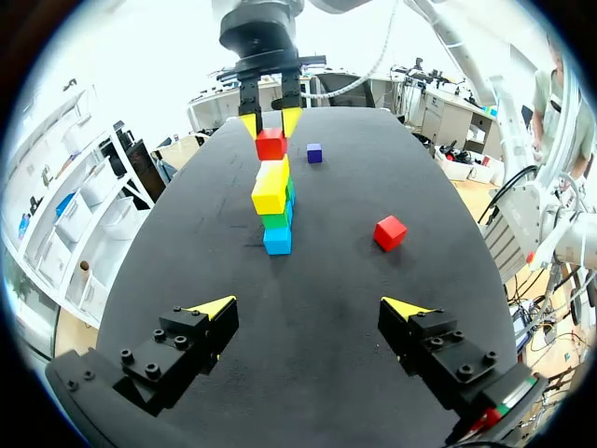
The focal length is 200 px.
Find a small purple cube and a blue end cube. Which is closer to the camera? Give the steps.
Small purple cube: at (313, 148), depth ≈ 38.0 cm
Blue end cube: at (276, 238), depth ≈ 23.7 cm
Depths: 23.7 < 38.0
Answer: blue end cube
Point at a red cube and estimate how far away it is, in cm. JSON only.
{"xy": [390, 231], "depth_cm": 23.2}
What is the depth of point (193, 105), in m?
2.094
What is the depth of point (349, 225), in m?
0.282
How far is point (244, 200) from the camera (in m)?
0.340
